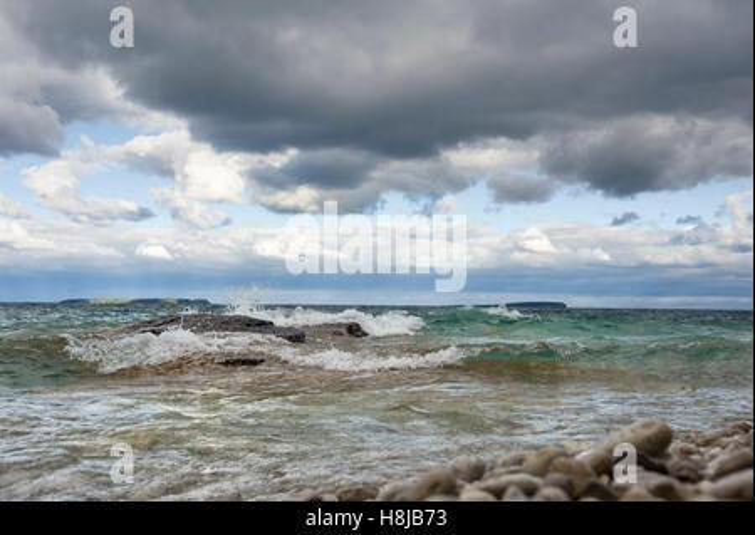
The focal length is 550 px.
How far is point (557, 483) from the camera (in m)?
2.986
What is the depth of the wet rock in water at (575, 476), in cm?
308.8
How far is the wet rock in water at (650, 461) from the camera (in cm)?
328.9
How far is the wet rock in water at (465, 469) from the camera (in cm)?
357.8
